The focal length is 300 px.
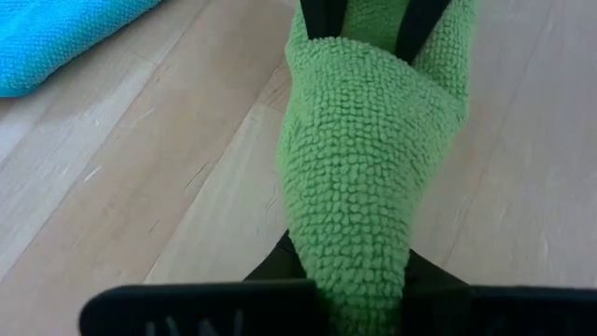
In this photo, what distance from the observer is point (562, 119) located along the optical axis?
11.2 cm

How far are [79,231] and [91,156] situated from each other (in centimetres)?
2.8

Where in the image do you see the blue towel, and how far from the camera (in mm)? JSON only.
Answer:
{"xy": [56, 37], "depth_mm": 119}

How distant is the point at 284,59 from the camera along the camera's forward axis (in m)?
0.120

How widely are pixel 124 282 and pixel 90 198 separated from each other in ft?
0.108

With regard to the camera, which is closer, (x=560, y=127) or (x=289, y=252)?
(x=289, y=252)

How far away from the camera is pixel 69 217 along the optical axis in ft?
0.350

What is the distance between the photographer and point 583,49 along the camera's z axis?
0.390 feet

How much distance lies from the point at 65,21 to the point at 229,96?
0.073m

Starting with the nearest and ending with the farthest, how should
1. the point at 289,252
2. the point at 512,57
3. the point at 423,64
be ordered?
1. the point at 289,252
2. the point at 423,64
3. the point at 512,57

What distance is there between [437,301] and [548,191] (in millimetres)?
96

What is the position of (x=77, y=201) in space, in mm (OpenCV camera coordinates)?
(-81, 11, 108)

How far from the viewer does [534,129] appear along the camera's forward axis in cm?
11.1

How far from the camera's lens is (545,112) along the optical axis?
0.370 feet

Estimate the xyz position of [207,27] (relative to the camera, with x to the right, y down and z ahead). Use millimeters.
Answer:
(-39, -60, 125)

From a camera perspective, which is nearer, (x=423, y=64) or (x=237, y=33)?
(x=423, y=64)

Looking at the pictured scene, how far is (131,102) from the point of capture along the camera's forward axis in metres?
0.117

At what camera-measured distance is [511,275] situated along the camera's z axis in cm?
9.9
